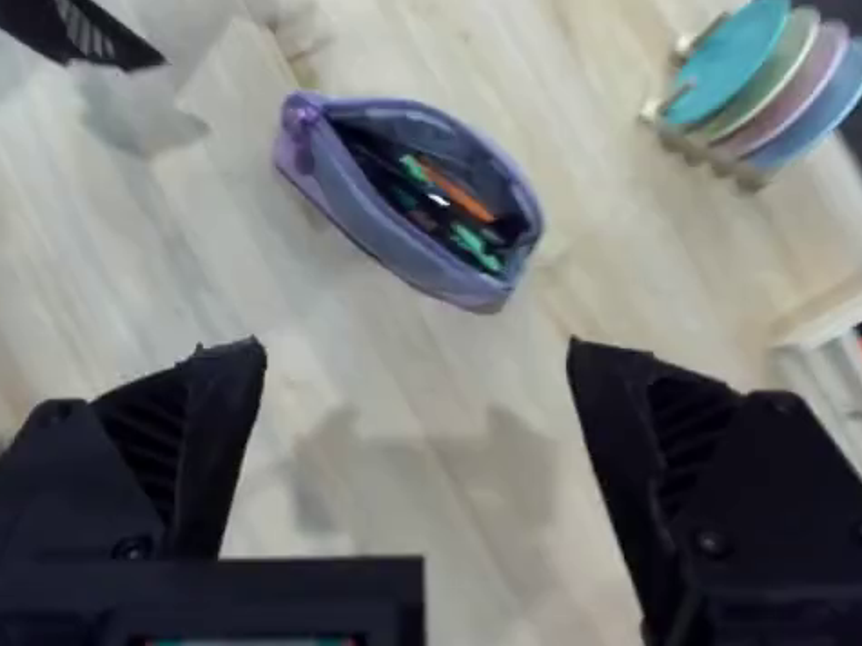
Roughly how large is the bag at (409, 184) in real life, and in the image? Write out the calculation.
Real span ≈ 21.4 cm
Endpoints: (286, 99), (526, 266)
Span in the image = sqrt((526 - 286)^2 + (266 - 99)^2) = 292 px
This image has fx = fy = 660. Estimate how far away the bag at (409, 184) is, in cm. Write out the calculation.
Depth = focal length * real span / span in the image = 660 * 21.4 / 292 = 48.4 cm
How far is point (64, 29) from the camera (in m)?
0.37
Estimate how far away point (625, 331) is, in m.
0.55
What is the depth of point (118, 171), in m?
0.53
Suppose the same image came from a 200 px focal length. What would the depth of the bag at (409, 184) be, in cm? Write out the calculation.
Depth = focal length * real span / span in the image = 200 * 21.4 / 292 = 14.7 cm
